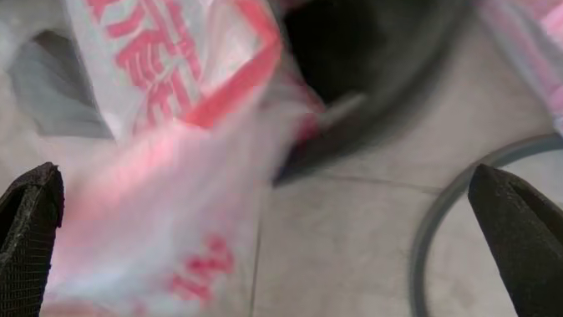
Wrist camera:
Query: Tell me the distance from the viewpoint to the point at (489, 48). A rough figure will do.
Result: 47cm
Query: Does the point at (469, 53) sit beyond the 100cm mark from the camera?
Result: No
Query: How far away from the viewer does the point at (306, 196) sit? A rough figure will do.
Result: 51cm
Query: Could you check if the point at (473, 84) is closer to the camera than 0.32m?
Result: No
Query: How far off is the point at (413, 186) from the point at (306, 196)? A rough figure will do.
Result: 10cm
